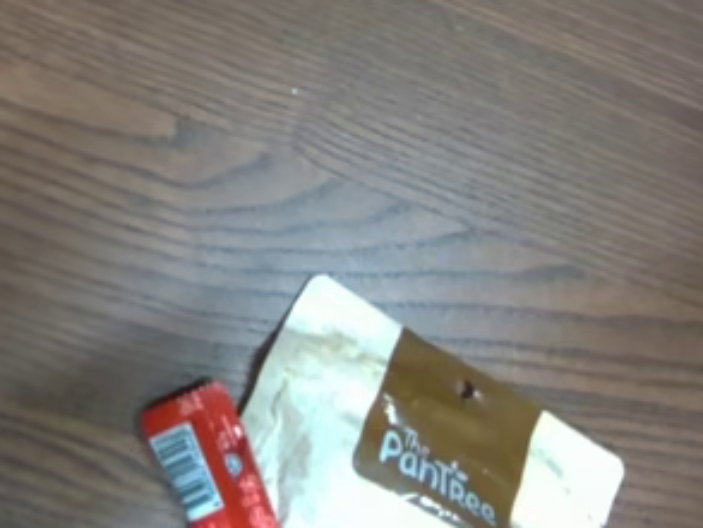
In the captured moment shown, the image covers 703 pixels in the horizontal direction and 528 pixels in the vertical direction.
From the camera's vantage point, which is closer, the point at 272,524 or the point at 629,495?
the point at 272,524

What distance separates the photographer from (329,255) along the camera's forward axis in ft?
1.040

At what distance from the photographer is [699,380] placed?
14.21 inches

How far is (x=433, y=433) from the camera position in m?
0.308

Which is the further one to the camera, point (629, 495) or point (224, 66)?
point (629, 495)

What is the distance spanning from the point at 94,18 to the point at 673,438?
0.302m

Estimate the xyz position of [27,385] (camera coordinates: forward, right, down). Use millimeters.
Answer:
(281, -119, 45)

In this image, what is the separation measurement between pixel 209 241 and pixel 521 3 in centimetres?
17.6

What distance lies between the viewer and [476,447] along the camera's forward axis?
31.4 cm

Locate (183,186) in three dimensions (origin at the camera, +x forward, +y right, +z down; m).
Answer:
(0.302, -0.066, -0.031)

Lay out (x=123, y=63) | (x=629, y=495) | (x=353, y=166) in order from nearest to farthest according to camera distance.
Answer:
(x=123, y=63)
(x=353, y=166)
(x=629, y=495)

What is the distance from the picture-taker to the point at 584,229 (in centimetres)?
35.0

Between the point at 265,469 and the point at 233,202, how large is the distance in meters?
0.102

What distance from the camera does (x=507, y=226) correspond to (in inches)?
13.37

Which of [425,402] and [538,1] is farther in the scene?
[538,1]

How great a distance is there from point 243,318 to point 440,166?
105 millimetres

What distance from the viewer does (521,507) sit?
314 mm

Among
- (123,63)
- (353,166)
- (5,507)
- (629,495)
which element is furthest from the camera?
(629,495)

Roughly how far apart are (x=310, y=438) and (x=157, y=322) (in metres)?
0.072

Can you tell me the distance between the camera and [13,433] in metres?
0.279

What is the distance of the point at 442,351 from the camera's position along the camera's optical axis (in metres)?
0.327

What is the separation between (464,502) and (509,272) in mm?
97

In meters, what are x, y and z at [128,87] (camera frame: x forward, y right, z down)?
(0.298, -0.088, -0.070)
